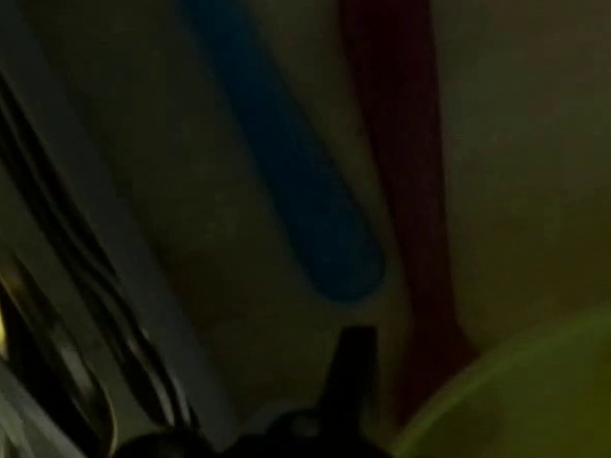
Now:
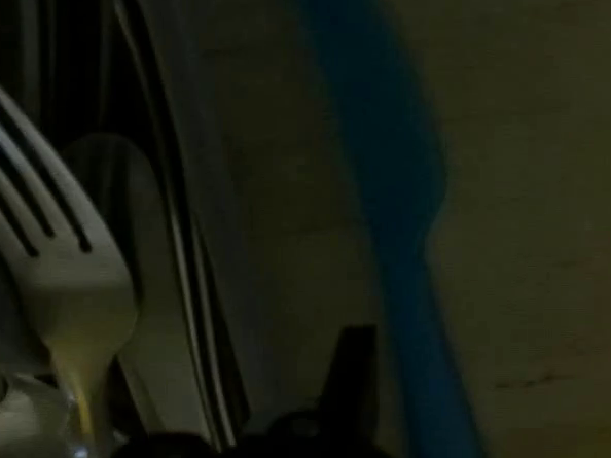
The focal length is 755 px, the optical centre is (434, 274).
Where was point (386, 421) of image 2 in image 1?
[244, 198]
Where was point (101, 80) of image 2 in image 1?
out of view
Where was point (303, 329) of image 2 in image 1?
[125, 104]
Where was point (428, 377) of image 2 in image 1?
[273, 135]
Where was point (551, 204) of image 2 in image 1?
out of view
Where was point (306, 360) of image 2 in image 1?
[138, 141]
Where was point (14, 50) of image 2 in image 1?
out of view
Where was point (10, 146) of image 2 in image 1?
out of view
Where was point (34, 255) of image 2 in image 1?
out of view
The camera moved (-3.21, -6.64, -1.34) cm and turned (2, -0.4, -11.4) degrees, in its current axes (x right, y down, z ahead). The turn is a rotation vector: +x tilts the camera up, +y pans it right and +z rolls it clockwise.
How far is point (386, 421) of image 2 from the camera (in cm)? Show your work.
Same point in image 1: (244, 198)
Lens distortion: small
Without the rotation = (244, 198) rotated by (-2, 0.4, 11.4) degrees = (266, 189)
Disparity in y = 189 − 421 = -232 px
Pixels from centre = 189 − 274 = -85 px
Depth = (focal length × move down − pixels from centre × move ahead) ÷ disparity = (755 × (-6.64) − (-85) × (-1.34)) ÷ (-232) = (-5013.2 − 113.9) ÷ (-232) = -5127.1 ÷ (-232) = 22.1 cm
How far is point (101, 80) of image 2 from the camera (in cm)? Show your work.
Same point in image 1: out of view, so can't triangulate
Depth by eye ≈ 16.7 cm
